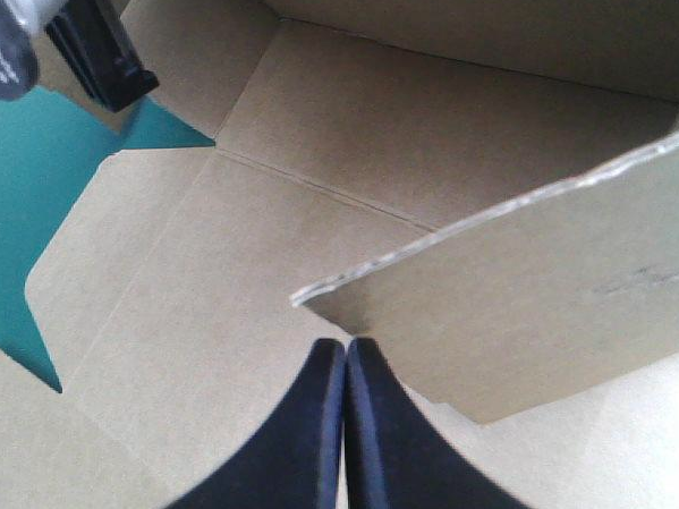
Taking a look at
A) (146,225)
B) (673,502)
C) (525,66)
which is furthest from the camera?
(146,225)

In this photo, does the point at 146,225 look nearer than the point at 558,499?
No

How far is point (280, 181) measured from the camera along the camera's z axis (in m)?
0.35

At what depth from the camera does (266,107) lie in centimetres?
37.2

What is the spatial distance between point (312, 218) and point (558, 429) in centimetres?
16.9

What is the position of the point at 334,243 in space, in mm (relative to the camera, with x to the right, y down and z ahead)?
(-3, -7, 319)

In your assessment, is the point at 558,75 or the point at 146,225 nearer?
the point at 558,75

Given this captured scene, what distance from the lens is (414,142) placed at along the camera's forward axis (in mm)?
316

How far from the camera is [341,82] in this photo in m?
0.35

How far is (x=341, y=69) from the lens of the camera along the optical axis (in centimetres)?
35.3

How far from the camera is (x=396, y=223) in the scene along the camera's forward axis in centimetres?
30.5

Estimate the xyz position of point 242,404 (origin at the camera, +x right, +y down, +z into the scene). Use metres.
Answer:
(-0.054, 0.083, 0.316)

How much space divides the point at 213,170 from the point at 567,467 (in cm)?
26.9

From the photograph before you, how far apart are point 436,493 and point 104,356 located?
0.35 m

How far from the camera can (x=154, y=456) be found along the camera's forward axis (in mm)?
332

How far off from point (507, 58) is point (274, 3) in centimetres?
16.6

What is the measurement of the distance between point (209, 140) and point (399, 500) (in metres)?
0.35

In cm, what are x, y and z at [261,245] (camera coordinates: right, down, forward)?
(-4.8, -0.6, 34.1)

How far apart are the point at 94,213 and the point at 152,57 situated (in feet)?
0.43

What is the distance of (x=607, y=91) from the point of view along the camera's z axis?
0.28 metres

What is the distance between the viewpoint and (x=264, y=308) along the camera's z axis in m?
0.33

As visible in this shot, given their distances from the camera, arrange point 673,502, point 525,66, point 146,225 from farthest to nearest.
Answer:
1. point 146,225
2. point 525,66
3. point 673,502

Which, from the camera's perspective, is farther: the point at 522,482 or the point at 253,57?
the point at 253,57
